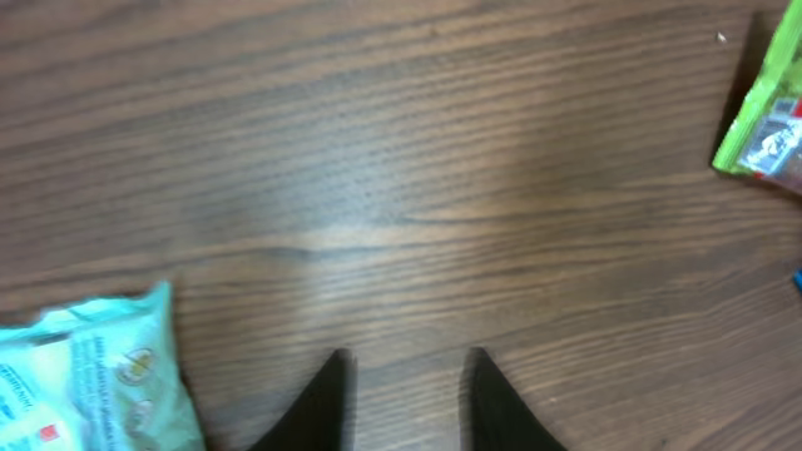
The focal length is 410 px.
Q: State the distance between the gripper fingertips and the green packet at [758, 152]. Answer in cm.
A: roughly 30.3 centimetres
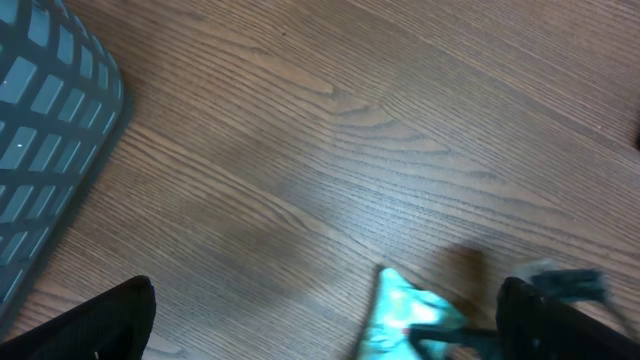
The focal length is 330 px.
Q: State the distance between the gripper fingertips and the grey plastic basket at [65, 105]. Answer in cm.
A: roughly 21.0 centimetres
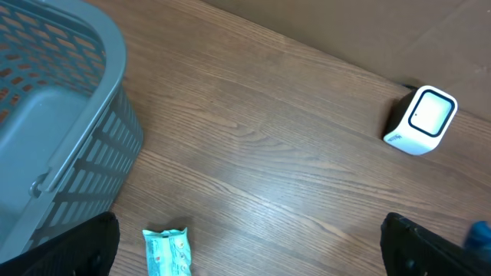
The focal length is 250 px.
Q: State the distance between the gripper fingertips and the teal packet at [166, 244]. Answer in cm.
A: roughly 37.1 centimetres
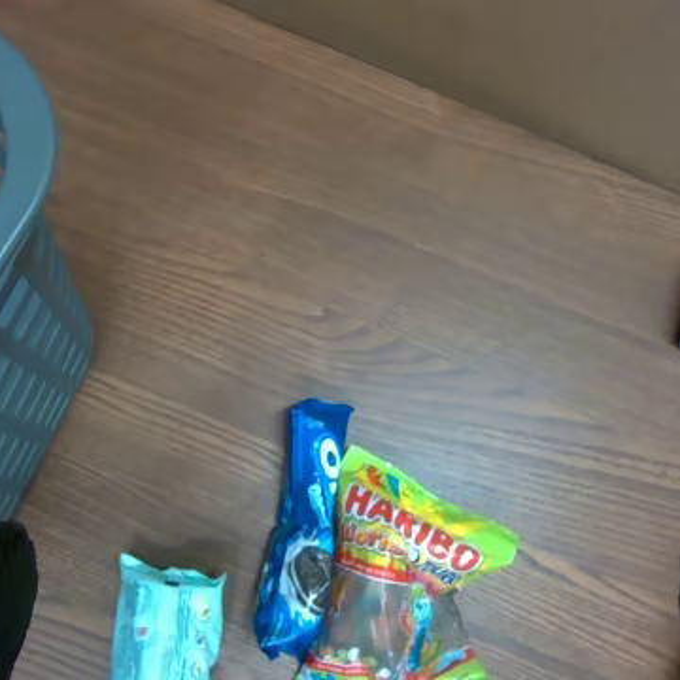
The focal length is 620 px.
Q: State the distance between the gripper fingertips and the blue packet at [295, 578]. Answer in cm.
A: roughly 37.3 centimetres
